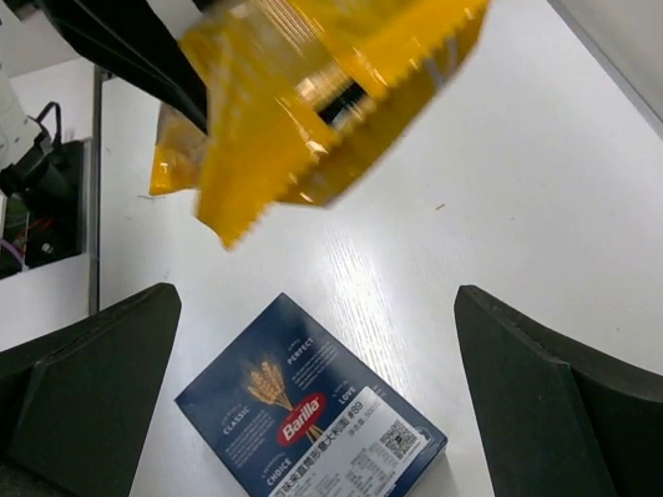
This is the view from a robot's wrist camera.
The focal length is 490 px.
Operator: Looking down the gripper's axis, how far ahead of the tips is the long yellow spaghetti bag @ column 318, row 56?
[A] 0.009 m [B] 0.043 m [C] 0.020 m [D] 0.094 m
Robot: A
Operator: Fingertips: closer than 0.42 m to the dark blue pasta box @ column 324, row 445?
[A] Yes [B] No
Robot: A
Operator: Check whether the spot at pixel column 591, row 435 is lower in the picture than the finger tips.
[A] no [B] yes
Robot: B
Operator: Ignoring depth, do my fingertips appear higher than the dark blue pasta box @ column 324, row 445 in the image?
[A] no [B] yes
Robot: B
